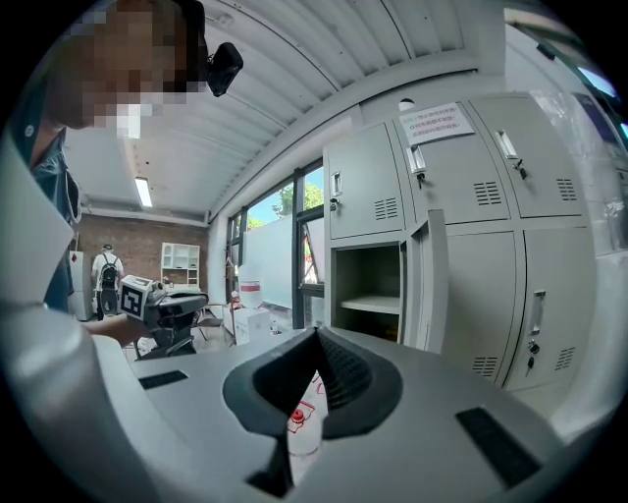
> The spot at pixel (235, 333) — depth?
A: 907 mm
B: 1506 mm
B: 1506 mm
> Estimate the extra distance from the camera to the spot at pixel (305, 293) compared with the spot at pixel (379, 135).
A: 647 mm
B: 2495 mm
C: 1270 mm
C: 1270 mm
> which is deeper the spot at pixel (379, 309) or the spot at pixel (365, 285)
A: the spot at pixel (365, 285)
B: the spot at pixel (379, 309)
A: the spot at pixel (365, 285)
